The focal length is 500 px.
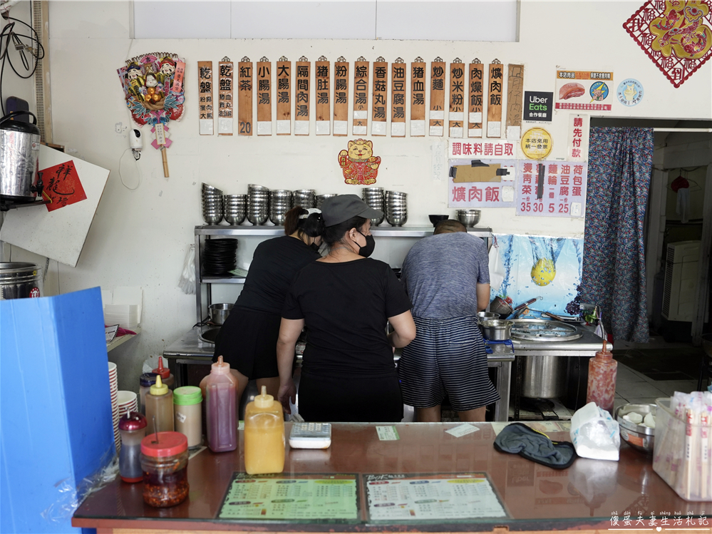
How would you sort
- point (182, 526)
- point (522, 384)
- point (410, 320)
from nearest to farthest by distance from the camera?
point (182, 526)
point (410, 320)
point (522, 384)

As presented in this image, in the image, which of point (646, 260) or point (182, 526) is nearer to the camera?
point (182, 526)

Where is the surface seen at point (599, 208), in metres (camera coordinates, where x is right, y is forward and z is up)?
(2.16, 4.47, 0.52)

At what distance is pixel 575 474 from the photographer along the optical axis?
1.49 m

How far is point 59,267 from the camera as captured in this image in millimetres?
3823

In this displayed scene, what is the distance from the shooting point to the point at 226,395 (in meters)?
1.52

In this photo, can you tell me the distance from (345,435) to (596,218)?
3.70 metres

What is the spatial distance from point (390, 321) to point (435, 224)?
147 centimetres

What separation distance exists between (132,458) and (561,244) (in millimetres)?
3461

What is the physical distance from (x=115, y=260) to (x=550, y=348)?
10.6 ft

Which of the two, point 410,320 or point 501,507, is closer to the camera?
point 501,507

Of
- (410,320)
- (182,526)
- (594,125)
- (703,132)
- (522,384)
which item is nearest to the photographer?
(182,526)

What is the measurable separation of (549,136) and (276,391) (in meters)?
2.75

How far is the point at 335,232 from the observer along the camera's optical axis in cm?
209

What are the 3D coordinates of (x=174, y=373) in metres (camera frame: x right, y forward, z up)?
(-1.11, 3.09, -0.66)

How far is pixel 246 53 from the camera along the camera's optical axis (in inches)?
146

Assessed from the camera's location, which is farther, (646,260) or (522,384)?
(646,260)

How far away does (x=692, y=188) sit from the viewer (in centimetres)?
655

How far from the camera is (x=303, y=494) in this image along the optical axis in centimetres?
136

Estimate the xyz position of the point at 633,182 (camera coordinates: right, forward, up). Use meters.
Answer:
(2.39, 4.35, 0.73)

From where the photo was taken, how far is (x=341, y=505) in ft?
4.31

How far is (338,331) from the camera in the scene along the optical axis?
204 centimetres

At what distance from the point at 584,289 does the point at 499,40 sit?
2.39 meters
